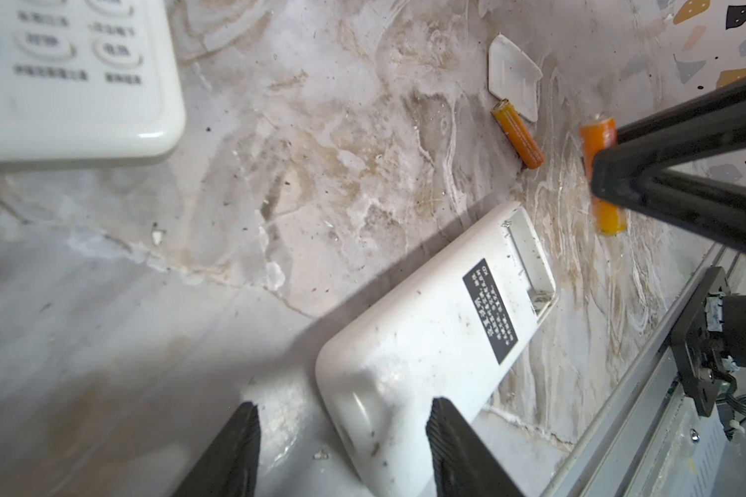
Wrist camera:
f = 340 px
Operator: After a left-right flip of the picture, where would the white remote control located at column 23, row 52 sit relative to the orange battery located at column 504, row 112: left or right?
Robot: right
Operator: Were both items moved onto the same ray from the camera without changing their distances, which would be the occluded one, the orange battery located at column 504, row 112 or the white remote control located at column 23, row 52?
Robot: the orange battery
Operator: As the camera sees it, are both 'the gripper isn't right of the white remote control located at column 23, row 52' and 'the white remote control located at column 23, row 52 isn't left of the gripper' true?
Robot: no
